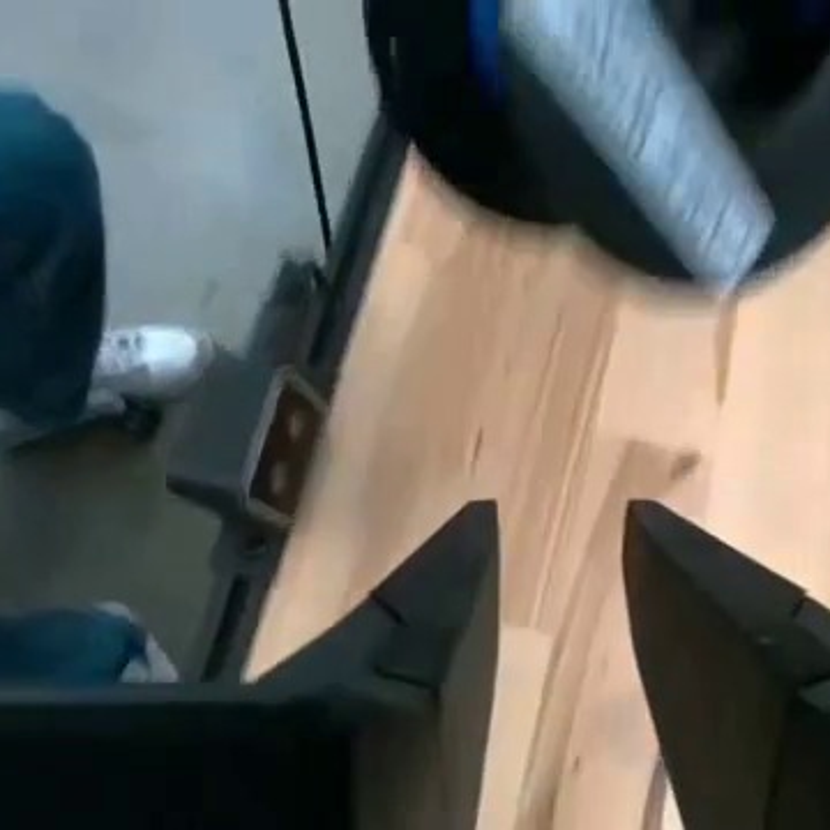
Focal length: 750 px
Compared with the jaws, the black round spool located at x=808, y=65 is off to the right.
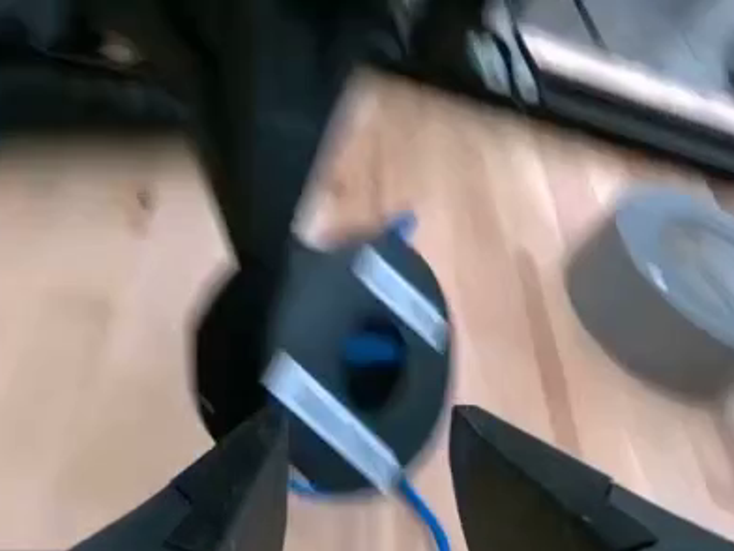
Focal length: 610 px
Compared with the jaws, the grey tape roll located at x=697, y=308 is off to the right.
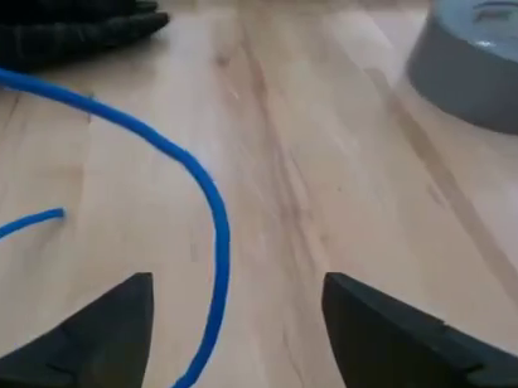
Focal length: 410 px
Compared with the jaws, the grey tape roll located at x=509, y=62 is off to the right.
